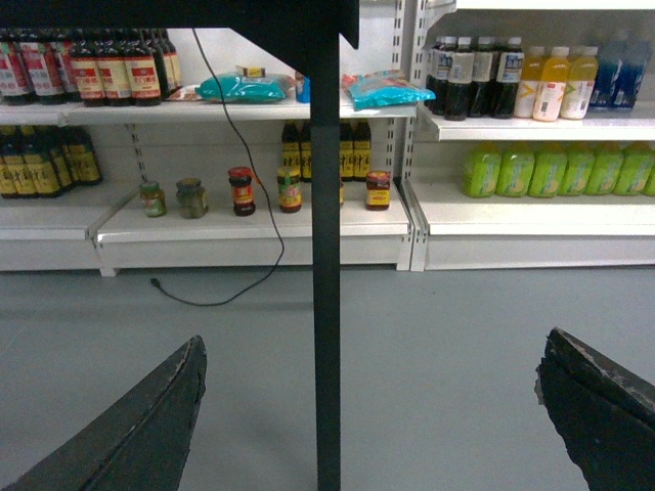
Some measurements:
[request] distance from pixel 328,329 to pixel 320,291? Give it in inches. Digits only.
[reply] 2.4
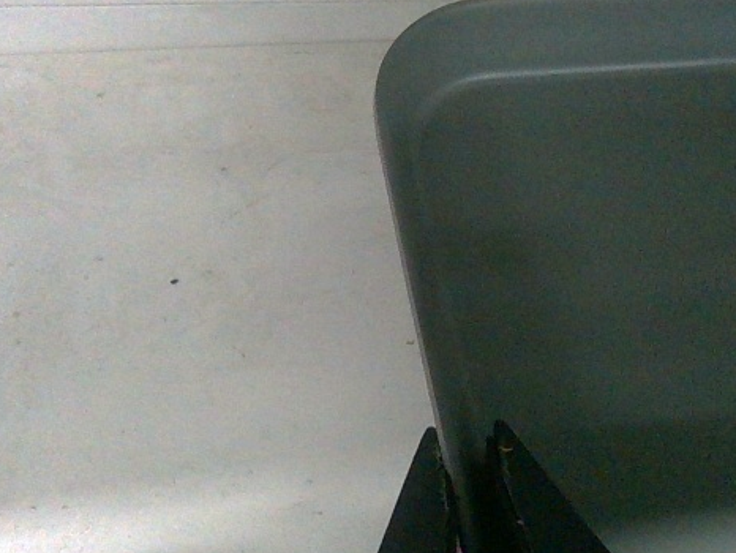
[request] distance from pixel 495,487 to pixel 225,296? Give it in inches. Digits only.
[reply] 6.2
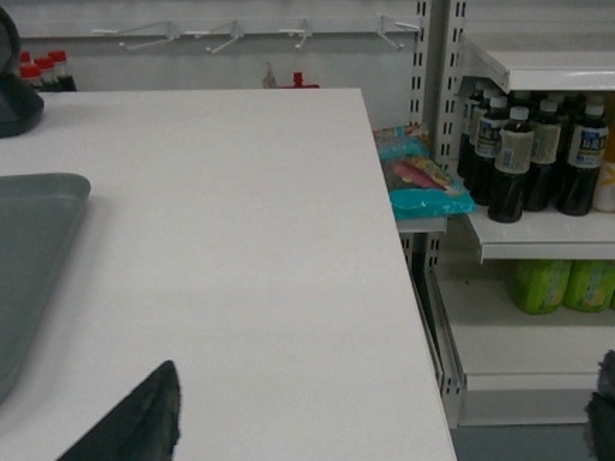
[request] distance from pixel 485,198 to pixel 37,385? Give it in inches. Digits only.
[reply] 37.7
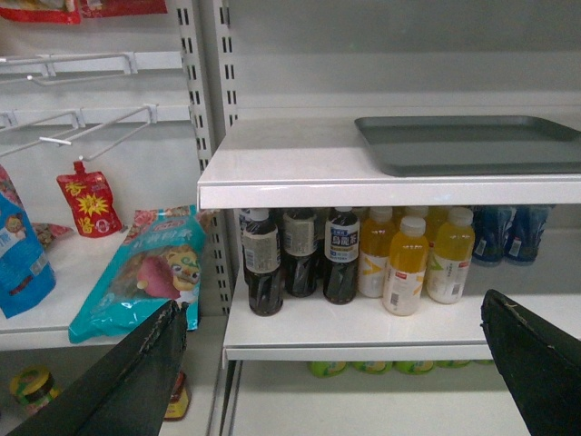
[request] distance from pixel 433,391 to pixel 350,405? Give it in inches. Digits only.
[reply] 7.6
